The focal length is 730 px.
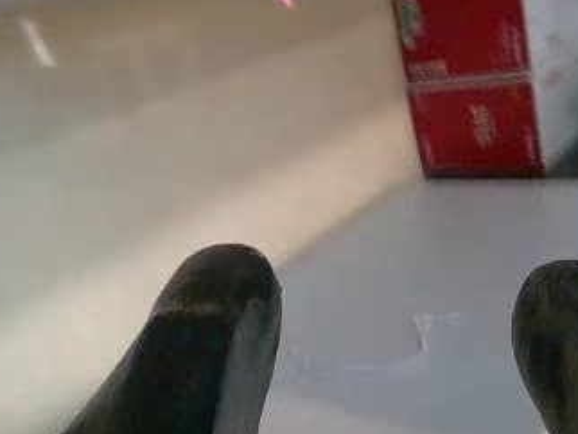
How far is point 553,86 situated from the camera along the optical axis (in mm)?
720

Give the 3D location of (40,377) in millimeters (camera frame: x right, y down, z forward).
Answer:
(-167, 109, 499)

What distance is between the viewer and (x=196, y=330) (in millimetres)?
73

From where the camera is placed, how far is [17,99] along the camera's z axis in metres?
0.484

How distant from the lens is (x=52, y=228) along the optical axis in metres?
0.504

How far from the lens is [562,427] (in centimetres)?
8.4

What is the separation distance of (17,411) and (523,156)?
512mm

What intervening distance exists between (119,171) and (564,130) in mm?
466

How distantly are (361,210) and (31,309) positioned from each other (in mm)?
323

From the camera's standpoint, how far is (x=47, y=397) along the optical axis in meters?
0.503

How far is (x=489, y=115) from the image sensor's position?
0.726m

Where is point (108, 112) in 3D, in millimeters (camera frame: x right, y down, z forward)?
(-129, -75, 533)

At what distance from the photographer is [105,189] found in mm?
532

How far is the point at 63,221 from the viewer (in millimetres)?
510

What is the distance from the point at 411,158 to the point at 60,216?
416 mm

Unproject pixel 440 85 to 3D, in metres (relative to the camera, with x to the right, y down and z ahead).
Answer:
(0.160, -0.139, 0.753)

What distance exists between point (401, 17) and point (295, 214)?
0.250 metres

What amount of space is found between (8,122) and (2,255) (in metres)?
0.086
